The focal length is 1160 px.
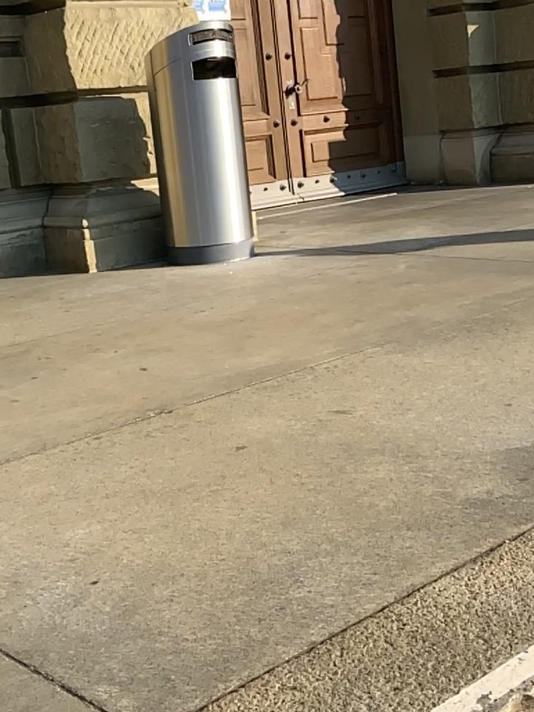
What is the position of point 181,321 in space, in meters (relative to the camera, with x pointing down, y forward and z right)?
(-0.13, 4.36, -0.32)

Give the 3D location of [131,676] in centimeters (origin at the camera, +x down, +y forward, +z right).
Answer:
(50, 187, -21)

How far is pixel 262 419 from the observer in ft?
10.3

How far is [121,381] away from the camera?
3620 mm

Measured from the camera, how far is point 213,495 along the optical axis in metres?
2.63

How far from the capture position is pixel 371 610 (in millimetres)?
1978

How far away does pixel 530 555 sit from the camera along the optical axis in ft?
6.97

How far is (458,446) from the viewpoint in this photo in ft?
9.11

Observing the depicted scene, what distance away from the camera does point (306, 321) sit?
4.22 meters

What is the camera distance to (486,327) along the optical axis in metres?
3.97

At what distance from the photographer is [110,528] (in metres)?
2.50
